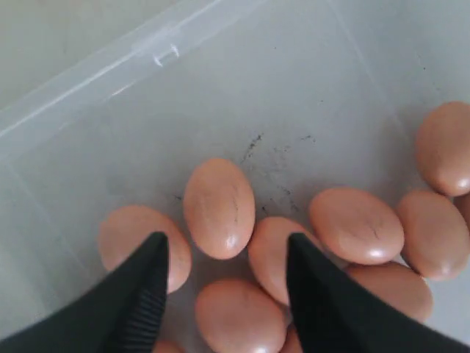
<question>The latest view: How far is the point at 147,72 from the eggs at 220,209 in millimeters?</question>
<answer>102</answer>
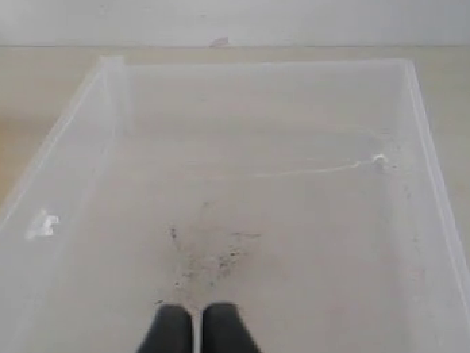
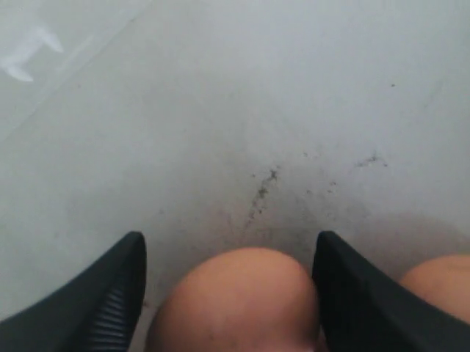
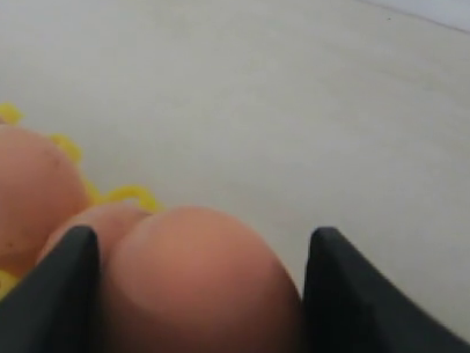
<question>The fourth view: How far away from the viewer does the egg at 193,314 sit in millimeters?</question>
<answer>93</answer>
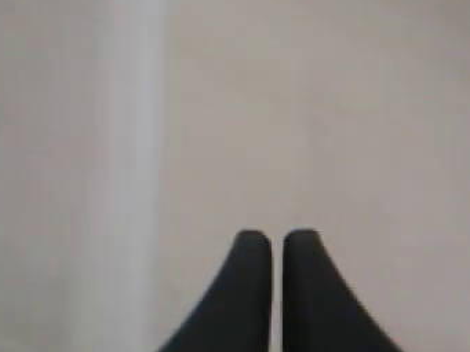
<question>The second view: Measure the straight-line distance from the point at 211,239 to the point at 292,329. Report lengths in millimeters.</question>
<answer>94</answer>
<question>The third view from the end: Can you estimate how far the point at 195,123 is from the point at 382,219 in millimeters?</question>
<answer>73</answer>
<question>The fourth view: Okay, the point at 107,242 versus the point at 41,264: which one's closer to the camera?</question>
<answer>point at 41,264</answer>
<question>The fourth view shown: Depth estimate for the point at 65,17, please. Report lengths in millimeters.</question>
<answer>402</answer>
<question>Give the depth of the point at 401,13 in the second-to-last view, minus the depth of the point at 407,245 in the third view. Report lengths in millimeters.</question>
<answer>221</answer>
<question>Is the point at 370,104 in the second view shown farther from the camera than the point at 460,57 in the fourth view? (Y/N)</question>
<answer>Y</answer>
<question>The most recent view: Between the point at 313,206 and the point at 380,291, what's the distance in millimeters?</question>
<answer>72</answer>
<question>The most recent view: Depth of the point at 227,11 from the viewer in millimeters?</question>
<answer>496</answer>
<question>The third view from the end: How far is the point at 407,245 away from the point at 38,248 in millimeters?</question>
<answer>130</answer>
